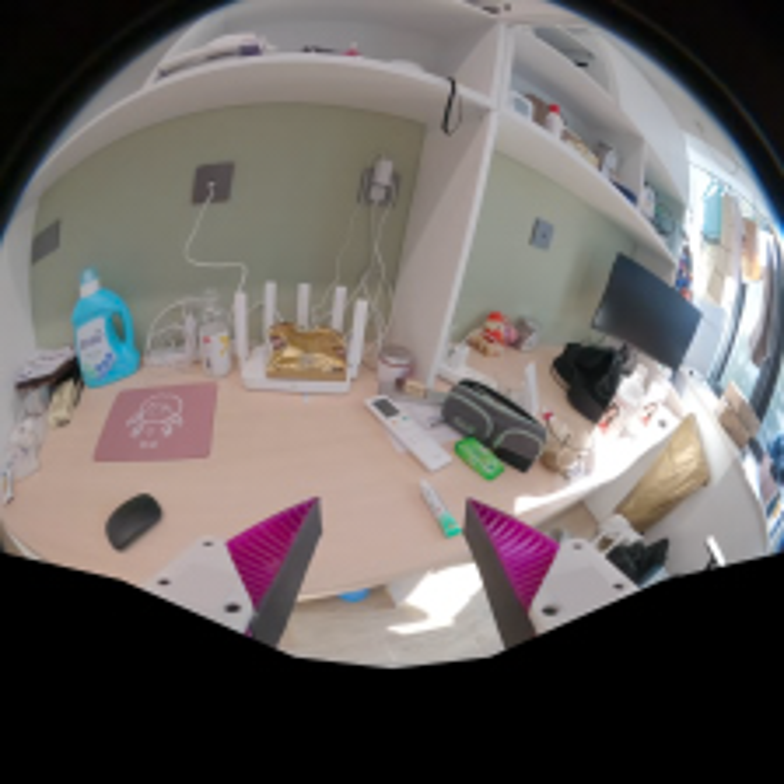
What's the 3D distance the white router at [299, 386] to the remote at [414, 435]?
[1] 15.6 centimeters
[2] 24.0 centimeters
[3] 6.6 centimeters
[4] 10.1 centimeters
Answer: 2
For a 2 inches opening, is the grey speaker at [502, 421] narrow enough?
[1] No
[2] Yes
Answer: 1
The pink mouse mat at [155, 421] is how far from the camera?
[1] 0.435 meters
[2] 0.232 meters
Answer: 1
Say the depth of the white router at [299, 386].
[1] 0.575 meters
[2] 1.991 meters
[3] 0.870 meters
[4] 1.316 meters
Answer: 1
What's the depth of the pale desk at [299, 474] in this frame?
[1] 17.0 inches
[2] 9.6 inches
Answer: 1
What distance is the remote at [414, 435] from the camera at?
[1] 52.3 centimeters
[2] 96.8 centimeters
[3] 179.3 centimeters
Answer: 1
